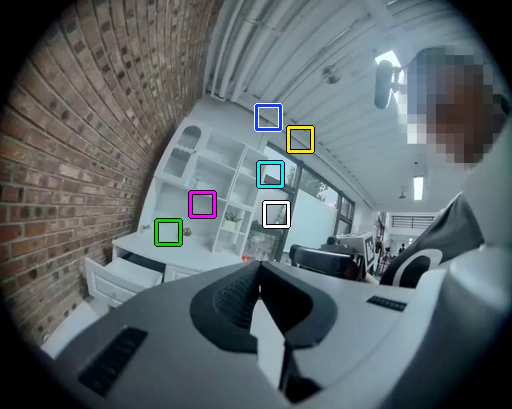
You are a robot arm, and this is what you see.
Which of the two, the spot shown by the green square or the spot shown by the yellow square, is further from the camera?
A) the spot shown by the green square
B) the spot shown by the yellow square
B
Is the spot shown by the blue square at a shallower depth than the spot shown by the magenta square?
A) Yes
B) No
B
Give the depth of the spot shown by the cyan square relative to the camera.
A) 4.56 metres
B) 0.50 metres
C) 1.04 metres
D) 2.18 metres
D
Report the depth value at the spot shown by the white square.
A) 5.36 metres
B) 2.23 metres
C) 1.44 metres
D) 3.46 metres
B
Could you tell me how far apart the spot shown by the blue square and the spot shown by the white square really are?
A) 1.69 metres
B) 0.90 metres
A
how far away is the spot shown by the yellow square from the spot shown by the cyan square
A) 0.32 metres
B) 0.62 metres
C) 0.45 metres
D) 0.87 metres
D
